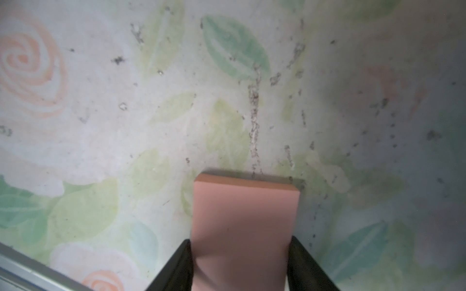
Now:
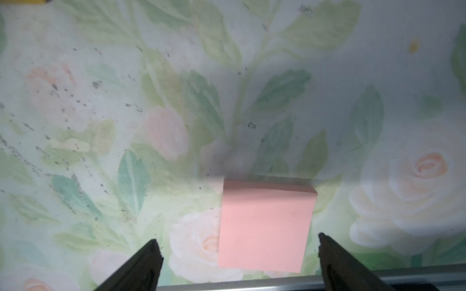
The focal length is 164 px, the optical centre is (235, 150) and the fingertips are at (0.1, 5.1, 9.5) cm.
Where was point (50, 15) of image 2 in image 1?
out of view
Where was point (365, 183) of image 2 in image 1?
out of view
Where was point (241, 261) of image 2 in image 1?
out of view
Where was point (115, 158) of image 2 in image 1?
[361, 221]
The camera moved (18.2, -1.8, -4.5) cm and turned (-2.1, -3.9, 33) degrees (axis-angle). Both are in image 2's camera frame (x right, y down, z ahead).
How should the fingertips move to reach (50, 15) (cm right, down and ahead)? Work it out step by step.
Match in image 1: out of view, so can't triangulate
Depth by eye ≈ 10.6 cm
Right of the camera ≈ -11.9 cm
Down from the camera ≈ -8.2 cm
Offset = (right, down, depth) − fingertips = (-11.9, -8.2, 10.6) − (0.1, 5.1, 9.5) = (-12.0, -13.3, 1.1) cm
Would closing now pinch that exact spot? no
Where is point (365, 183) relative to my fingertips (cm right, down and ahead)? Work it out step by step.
Match in image 1: out of view, so can't triangulate
Depth by eye ≈ 14.4 cm
Right of the camera ≈ 11.4 cm
Down from the camera ≈ 2.7 cm
Offset = (right, down, depth) − fingertips = (11.4, 2.7, 14.4) − (0.1, 5.1, 9.5) = (11.3, -2.4, 4.9) cm
Would closing now pinch that exact spot? no
